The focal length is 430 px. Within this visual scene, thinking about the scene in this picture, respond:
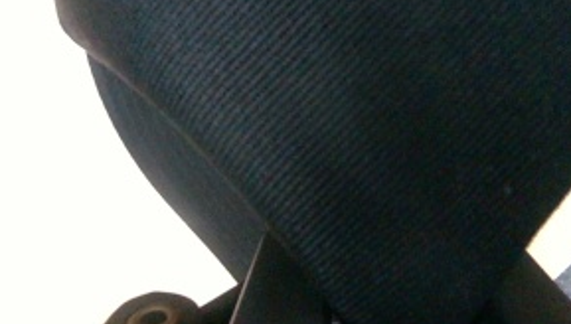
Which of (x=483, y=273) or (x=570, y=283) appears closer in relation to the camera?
(x=483, y=273)

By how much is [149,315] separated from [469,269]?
0.049 m

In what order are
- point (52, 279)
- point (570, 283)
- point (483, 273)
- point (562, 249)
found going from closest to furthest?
point (483, 273) < point (562, 249) < point (52, 279) < point (570, 283)

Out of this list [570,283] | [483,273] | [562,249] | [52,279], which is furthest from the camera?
[570,283]

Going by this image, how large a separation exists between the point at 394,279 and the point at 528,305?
0.065 feet

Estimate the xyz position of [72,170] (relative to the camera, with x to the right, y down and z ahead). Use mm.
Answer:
(-101, 4, 215)

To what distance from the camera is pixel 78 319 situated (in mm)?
228

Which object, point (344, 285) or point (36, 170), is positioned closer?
point (344, 285)

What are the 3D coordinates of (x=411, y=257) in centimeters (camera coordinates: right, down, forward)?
(2.0, 1.5, 6.6)

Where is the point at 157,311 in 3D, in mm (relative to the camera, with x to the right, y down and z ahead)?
(-19, 23, 67)

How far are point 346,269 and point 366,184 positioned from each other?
1.4 centimetres

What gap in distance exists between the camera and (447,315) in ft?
0.217

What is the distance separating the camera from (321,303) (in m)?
0.066

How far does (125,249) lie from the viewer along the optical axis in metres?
0.220

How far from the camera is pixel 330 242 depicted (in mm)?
68

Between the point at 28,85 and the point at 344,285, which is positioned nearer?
the point at 344,285

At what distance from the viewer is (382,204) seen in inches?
2.59

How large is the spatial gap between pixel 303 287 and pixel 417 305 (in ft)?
0.060

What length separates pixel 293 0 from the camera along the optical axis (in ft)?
0.212

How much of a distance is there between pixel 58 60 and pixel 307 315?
191mm

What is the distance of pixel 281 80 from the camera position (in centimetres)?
6.7

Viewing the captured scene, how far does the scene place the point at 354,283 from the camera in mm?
68
